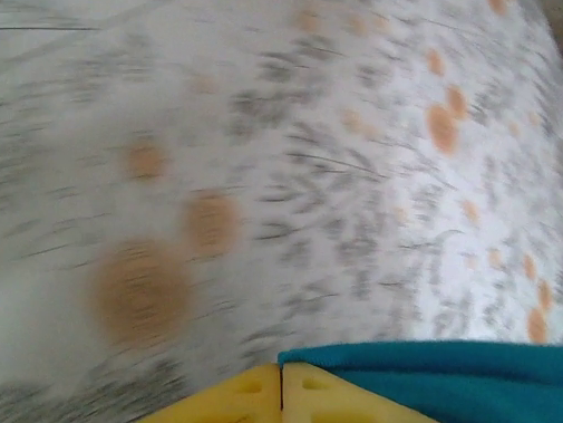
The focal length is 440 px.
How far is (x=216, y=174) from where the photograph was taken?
7.65 inches

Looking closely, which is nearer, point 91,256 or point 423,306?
point 91,256

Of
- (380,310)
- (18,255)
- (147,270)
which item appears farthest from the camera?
(380,310)

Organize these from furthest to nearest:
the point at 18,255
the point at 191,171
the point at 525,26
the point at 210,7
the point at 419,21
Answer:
1. the point at 525,26
2. the point at 419,21
3. the point at 210,7
4. the point at 191,171
5. the point at 18,255

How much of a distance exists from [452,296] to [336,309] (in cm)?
11.6

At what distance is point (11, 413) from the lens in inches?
5.10

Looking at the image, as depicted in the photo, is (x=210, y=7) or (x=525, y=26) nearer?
(x=210, y=7)

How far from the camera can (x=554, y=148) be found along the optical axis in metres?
0.49

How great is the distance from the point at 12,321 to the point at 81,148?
0.210 ft

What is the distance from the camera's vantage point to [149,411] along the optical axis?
6.14 inches

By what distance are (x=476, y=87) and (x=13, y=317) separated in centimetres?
38.4

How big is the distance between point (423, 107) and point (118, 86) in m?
0.22

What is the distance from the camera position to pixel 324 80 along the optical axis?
25.4cm

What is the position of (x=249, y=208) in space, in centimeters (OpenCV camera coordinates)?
(-1.5, -0.1, 20.2)

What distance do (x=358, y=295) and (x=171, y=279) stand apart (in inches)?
4.40

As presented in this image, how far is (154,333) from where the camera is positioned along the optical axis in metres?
0.16

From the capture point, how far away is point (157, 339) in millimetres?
163

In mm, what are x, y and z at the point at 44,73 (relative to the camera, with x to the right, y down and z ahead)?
(-85, -49, 155)

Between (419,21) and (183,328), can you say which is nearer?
(183,328)

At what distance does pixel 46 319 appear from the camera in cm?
14.0

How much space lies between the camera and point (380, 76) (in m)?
0.29

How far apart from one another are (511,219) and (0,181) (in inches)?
15.08

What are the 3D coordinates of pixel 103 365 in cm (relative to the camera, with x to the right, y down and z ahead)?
(-6.3, 5.4, 14.9)
